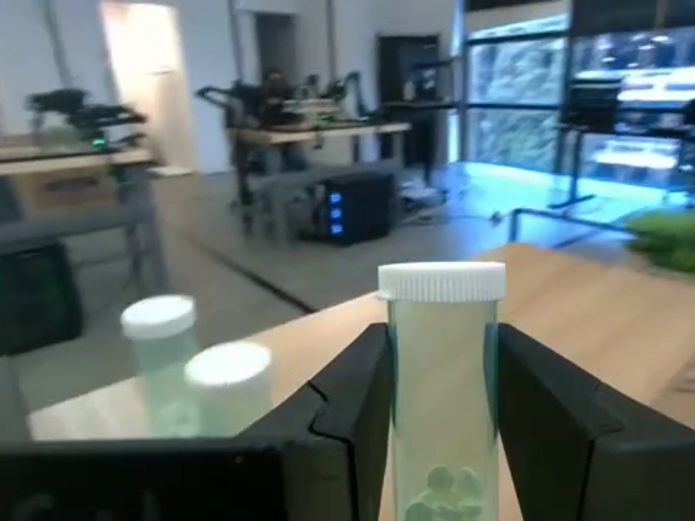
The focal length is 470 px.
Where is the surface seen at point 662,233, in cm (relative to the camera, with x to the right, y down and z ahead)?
(32.0, -2.7, 44.5)

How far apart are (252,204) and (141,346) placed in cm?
373.7

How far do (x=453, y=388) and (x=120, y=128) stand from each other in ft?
10.33

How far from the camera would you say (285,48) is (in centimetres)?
449.6

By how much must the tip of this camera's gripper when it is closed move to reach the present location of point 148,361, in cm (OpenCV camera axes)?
(-9.9, 1.9, 8.4)

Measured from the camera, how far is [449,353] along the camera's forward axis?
0.09 meters

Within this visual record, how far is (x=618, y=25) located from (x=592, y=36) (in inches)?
8.60

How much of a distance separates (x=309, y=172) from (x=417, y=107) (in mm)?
1237

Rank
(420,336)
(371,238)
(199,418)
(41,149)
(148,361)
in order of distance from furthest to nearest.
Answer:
(371,238), (41,149), (148,361), (199,418), (420,336)

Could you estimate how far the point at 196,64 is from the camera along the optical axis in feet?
15.11

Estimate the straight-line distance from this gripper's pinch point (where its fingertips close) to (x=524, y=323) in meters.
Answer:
0.21

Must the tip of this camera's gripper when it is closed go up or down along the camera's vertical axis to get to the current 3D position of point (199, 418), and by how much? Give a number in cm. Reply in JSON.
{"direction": "down", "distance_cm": 3.1}

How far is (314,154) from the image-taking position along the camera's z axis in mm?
3632

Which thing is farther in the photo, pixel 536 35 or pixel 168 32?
pixel 168 32

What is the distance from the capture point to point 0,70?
3.83 m

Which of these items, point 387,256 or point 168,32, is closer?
point 387,256

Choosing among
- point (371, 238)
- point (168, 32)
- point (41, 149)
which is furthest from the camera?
point (168, 32)

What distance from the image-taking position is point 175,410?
0.20 metres

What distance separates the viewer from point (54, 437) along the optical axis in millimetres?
221

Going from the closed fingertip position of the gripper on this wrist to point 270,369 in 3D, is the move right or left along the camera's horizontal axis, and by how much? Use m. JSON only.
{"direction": "left", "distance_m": 0.046}

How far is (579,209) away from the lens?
358.0 centimetres

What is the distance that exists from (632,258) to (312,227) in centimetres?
318.3

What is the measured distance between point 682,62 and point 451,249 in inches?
86.61

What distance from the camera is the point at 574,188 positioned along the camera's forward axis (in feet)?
12.87

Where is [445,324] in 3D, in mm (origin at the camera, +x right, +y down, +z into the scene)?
(20, 13, 92)

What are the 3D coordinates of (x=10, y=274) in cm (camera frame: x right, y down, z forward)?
(-147.5, 6.2, 220.8)

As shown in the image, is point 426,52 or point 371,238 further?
point 426,52
